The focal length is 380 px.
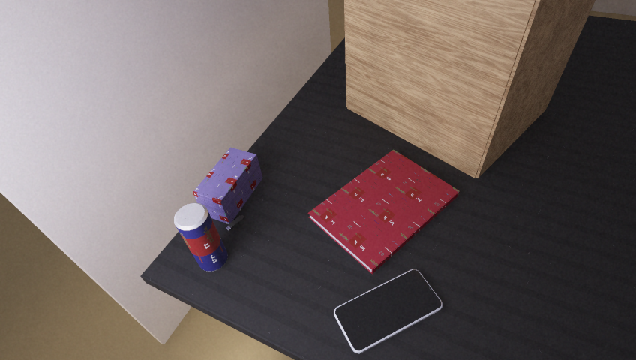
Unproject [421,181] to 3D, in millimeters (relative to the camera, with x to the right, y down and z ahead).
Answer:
(205, 2, 764)

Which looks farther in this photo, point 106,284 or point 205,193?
point 106,284

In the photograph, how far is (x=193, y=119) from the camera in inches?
40.95

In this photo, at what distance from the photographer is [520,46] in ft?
1.86

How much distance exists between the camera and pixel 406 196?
2.432ft

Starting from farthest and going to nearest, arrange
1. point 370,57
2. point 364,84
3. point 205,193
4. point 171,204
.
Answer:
point 171,204 → point 364,84 → point 370,57 → point 205,193

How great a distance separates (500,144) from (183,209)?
60.8 cm

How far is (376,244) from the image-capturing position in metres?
0.67

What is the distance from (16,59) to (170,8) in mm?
347

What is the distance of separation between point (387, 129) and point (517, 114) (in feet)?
0.89

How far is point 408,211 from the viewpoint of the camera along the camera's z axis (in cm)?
71.7

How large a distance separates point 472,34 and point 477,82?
0.08 meters

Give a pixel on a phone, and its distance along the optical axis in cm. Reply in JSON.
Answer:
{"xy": [386, 310], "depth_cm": 60.0}

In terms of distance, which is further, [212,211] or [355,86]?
[355,86]

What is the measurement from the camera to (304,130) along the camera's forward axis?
91.5 cm

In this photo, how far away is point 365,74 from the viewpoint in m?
0.84

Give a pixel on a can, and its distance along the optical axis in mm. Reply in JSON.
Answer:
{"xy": [201, 236], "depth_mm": 600}

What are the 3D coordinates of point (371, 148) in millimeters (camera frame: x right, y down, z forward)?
(120, -69, 857)

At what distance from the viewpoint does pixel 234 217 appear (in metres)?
0.75

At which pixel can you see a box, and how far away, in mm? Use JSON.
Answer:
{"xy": [229, 184], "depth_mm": 717}

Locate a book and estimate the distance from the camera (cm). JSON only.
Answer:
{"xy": [382, 208], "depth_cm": 72.5}
